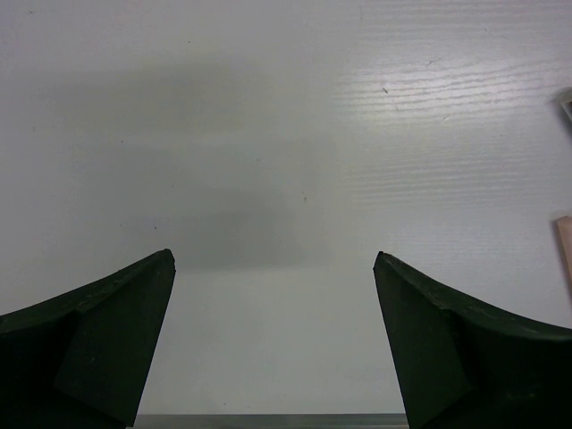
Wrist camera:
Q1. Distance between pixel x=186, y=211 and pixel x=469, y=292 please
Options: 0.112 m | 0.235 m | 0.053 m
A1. 0.235 m

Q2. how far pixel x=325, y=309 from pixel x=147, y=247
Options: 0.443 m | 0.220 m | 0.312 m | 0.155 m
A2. 0.155 m

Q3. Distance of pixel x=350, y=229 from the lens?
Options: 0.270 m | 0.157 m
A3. 0.270 m

